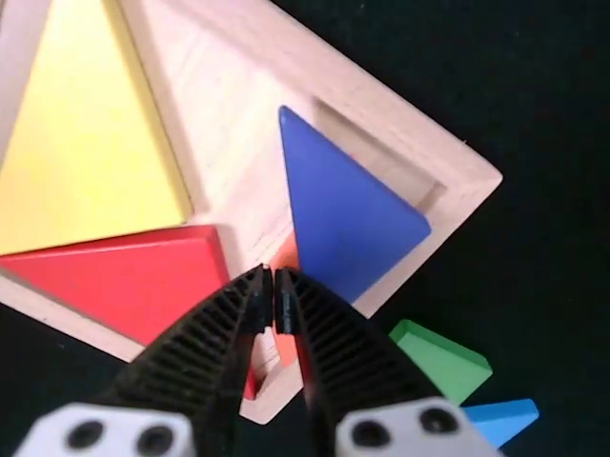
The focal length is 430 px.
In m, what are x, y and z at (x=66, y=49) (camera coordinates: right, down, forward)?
(-0.060, -0.045, 0.112)

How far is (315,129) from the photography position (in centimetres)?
11.7

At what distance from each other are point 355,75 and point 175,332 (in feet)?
0.255

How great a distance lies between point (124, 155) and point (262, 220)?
44 millimetres

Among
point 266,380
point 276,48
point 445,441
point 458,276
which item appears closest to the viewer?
point 445,441

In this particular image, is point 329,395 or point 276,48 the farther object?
point 276,48

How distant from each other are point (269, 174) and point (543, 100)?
0.078 metres

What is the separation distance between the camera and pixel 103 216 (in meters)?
0.134

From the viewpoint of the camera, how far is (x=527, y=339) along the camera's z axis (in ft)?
0.503

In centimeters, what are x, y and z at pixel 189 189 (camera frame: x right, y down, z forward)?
(-3.3, -1.0, 13.1)

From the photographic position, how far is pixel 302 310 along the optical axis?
0.109 m

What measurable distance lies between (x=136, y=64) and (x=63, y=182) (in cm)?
4.3

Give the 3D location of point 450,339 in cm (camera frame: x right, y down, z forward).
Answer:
(5.4, 4.2, 15.5)

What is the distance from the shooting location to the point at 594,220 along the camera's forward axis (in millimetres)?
132

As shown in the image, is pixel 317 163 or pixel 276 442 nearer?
pixel 317 163

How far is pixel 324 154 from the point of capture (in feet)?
0.384

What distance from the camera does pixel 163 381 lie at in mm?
87

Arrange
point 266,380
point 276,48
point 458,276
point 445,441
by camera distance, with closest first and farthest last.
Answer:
1. point 445,441
2. point 276,48
3. point 458,276
4. point 266,380

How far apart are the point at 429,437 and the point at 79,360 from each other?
5.53 inches

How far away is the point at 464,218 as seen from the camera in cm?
12.7

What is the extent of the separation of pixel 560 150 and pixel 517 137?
0.044ft

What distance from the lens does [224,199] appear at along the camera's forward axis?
0.131m

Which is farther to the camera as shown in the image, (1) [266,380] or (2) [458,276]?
(1) [266,380]
